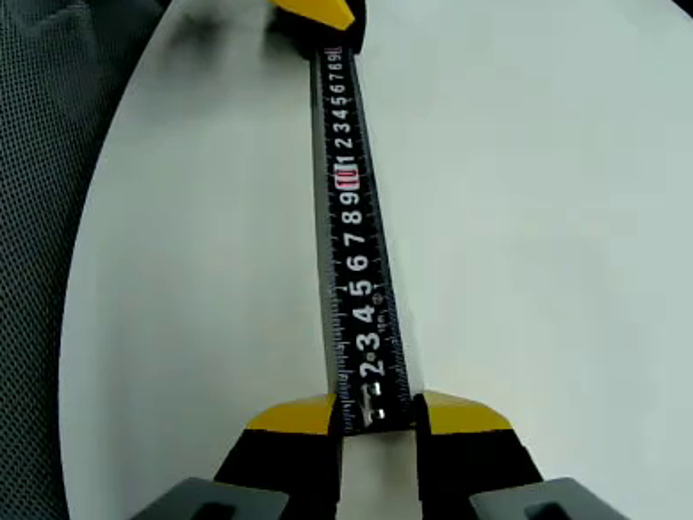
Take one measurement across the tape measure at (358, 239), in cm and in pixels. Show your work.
Actual size ~ 2.4 cm
Opposite edges: (320, 246), (383, 235)
Size in the image = sqrt((383 - 320)**2 + (246 - 235)**2) = 64 px
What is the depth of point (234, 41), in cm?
23.7
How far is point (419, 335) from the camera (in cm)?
13.7
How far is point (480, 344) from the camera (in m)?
0.134
